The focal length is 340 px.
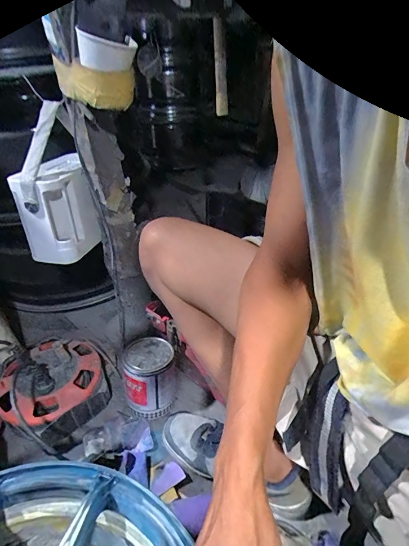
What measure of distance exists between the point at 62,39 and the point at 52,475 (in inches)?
23.05

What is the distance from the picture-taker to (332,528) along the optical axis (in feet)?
1.70

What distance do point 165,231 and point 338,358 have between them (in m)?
0.29

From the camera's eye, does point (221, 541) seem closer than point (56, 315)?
Yes

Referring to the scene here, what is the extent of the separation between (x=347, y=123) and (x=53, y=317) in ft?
2.93

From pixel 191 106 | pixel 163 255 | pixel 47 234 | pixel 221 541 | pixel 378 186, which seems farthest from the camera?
pixel 191 106

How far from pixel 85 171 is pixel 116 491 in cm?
48.4

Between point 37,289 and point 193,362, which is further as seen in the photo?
point 37,289

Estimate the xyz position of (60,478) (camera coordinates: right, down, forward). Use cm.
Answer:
(-17.6, 25.2, 41.3)

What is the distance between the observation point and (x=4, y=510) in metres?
0.41

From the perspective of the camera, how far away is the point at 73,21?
460 mm

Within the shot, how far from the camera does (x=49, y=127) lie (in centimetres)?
55.6

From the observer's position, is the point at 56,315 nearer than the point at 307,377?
No

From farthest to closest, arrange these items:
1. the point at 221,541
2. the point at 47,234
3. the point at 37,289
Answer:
the point at 37,289
the point at 47,234
the point at 221,541

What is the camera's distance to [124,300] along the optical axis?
75.1 centimetres

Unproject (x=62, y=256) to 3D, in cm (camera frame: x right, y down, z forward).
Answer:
(-25.7, -2.9, 60.8)

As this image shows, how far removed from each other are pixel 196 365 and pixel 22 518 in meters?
0.39

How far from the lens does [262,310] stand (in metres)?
0.36

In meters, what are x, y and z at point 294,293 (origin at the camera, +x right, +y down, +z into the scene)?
(0.101, 0.022, 0.378)

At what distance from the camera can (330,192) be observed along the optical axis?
28.1 cm

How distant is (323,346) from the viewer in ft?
1.32

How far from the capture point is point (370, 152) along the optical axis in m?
0.23

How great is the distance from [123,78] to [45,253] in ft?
1.04
